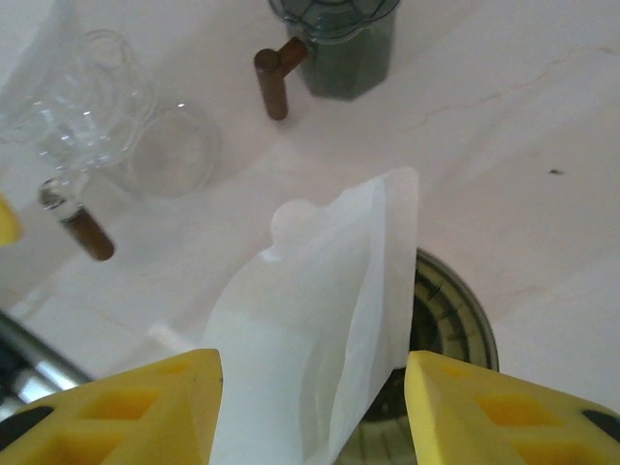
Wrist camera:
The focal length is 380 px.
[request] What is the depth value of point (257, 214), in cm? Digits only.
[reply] 34.3
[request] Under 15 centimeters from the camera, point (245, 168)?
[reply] no
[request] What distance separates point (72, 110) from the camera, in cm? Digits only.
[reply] 20.3
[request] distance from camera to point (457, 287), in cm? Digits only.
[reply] 15.6
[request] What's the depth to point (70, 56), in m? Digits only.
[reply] 0.183
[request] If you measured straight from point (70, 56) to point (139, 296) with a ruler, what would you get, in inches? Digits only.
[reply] 8.8
